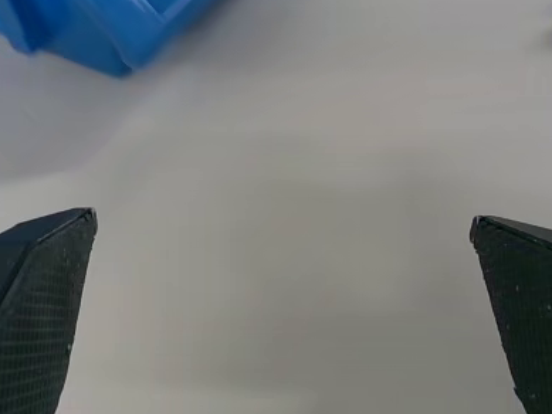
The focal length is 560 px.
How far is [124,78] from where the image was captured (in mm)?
216

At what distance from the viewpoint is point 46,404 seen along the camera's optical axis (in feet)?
0.25

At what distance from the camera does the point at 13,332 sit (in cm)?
6.5

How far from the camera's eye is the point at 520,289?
89 mm

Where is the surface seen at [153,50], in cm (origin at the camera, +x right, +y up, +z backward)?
(-3.7, 4.7, -16.6)

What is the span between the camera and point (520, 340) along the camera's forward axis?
0.287 feet

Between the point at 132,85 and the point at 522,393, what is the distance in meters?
0.17

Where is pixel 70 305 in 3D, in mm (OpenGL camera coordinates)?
(-32, -15, -86)

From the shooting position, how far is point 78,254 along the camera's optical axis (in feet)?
0.30

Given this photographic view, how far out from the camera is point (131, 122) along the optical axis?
0.20 m

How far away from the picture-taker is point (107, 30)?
6.39 inches

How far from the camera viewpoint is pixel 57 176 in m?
0.19

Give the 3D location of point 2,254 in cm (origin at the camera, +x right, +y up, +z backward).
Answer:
(-3.6, -0.6, -7.2)
